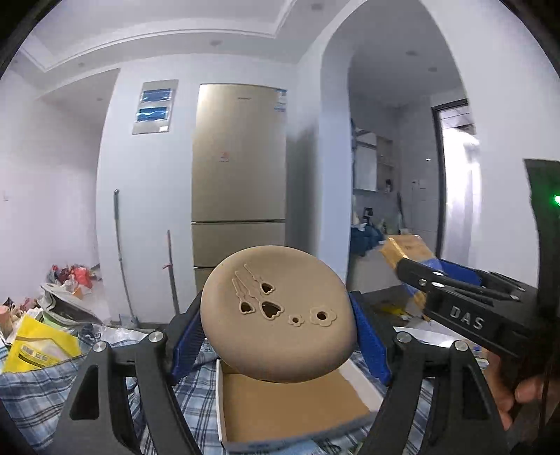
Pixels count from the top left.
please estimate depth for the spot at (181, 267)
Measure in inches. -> about 61.3 inches
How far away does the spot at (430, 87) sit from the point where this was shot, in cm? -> about 131.9 centimeters
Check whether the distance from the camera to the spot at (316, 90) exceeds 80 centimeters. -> yes
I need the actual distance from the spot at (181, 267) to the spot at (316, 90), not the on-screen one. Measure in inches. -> about 67.0 inches
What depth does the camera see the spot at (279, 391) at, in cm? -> about 31.1 centimeters
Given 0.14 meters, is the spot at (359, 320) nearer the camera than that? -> yes
